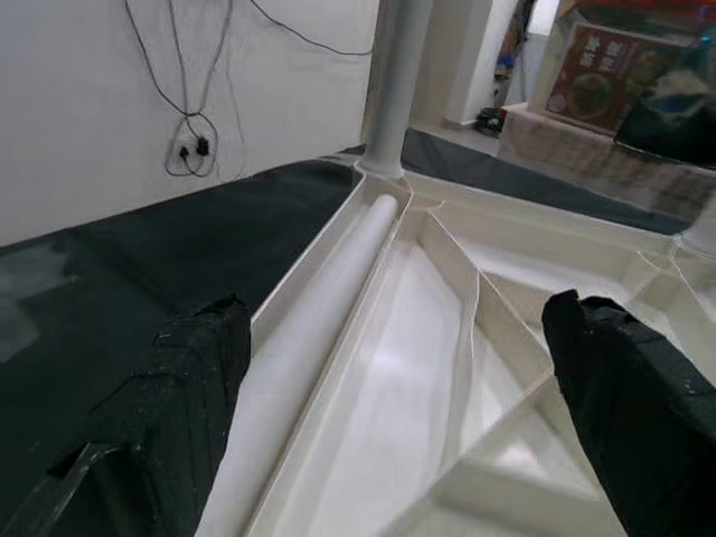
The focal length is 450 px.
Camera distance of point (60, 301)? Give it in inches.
11.7 in

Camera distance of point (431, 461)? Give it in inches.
7.5 in

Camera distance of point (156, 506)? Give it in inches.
2.5 in

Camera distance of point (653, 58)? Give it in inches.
34.7 in

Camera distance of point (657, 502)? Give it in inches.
2.7 in

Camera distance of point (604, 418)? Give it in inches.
3.1 in

